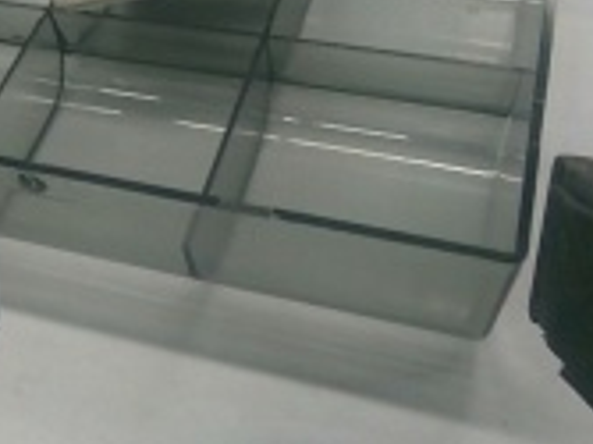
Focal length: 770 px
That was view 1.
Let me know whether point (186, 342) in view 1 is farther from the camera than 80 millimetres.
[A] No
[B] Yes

B

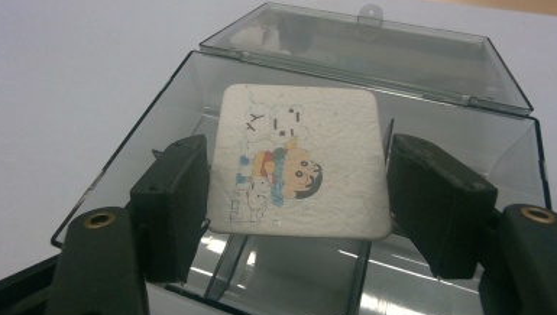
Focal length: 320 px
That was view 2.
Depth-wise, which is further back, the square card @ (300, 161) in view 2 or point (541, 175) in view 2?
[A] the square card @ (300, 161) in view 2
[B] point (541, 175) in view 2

B

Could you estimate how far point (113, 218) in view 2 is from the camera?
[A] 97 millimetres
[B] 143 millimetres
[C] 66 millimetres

C

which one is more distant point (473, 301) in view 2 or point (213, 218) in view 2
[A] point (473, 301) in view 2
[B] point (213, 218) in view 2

A

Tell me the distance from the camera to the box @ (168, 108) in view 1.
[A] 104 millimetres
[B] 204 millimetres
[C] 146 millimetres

B

